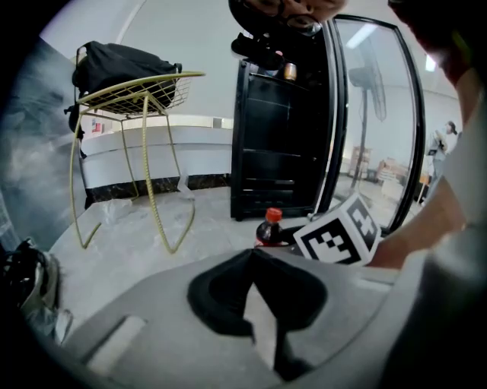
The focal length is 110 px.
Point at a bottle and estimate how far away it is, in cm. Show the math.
Location: (269, 231)
Opposite edges: (258, 227), (280, 227)
Span in the image = 280 - 258 = 22 px
Physical span ≈ 4.6 cm
Depth = focal length · physical span / span in the image = 110 · 4.6 / 22 = 23.0 cm
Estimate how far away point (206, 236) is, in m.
0.35
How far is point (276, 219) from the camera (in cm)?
21.8
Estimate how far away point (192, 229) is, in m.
0.37
